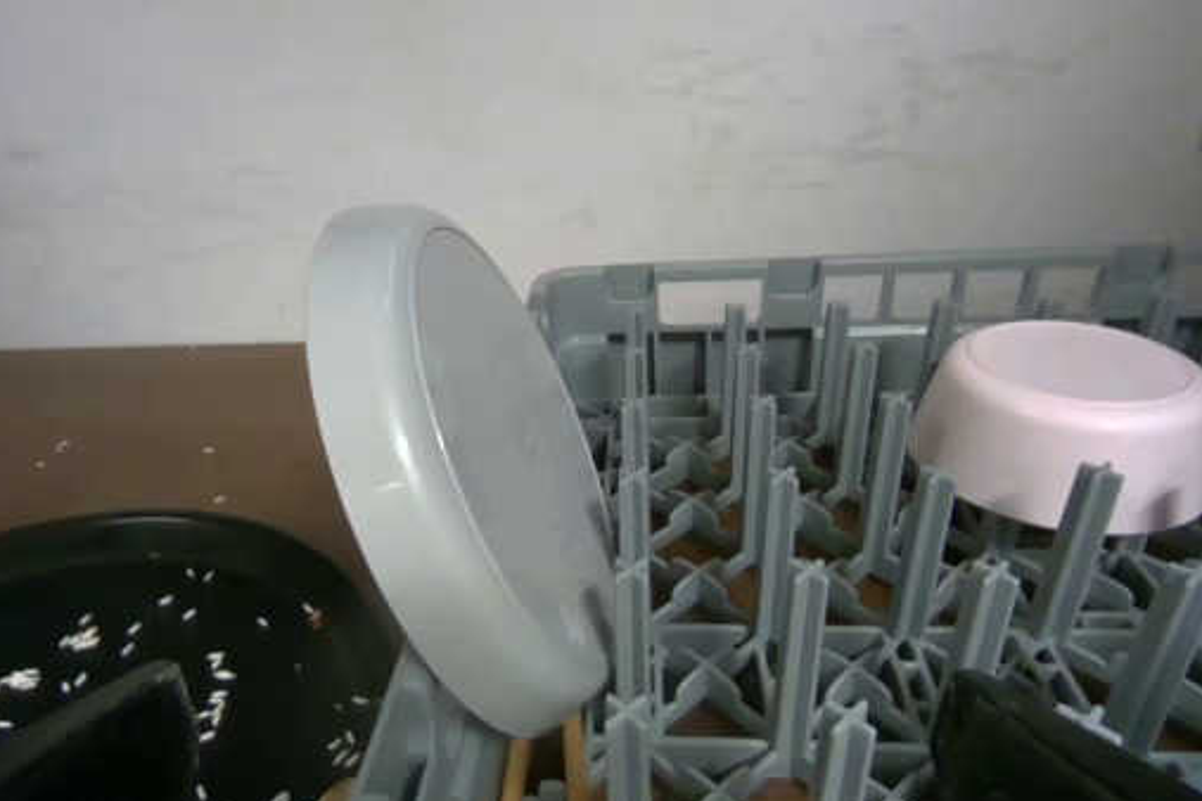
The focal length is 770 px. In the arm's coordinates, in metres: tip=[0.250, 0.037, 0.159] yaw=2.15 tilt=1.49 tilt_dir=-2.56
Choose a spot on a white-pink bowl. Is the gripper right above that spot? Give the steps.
White-pink bowl: at (1058, 394)
Spot straight below the gripper: below the picture
Offset right in the picture ≈ 0.192 m
Offset up in the picture ≈ 0.203 m
Picture right, in the arm's axes = (cos(yaw), sin(yaw)) = (cos(2.15), sin(2.15)) = (-0.547, 0.837)
Picture up, in the arm's axes = (-sin(yaw), cos(yaw)) = (-0.837, -0.547)
Move = offset right × picture right + offset up × picture up = 0.192 × (-0.547, 0.837) + 0.203 × (-0.837, -0.547) = (-0.275, 0.050) m
New position = tip + move = (0.250, 0.037) + (-0.275, 0.050) = (-0.025, 0.087) m
Distance to move = √((-0.275)² + 0.050²) = 0.280 m
Lined up (within 0.02 m)? 0.280 ≥ 0.02, so no
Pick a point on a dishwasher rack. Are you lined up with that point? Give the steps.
Dishwasher rack: at (821, 581)
Spot straight below the gripper: below the picture
Offset right in the picture ≈ 0.072 m
Offset up in the picture ≈ 0.110 m
Picture right, in the arm's axes = (cos(yaw), sin(yaw)) = (cos(2.15), sin(2.15)) = (-0.547, 0.837)
Picture up, in the arm's axes = (-sin(yaw), cos(yaw)) = (-0.837, -0.547)
Move = offset right × picture right + offset up × picture up = 0.072 × (-0.547, 0.837) + 0.110 × (-0.837, -0.547) = (-0.131, 0.000) m
New position = tip + move = (0.250, 0.037) + (-0.131, 0.000) = (0.119, 0.037) m
Distance to move = √((-0.131)² + 0.000²) = 0.131 m
Lined up (within 0.02 m)? 0.131 ≥ 0.02, so no
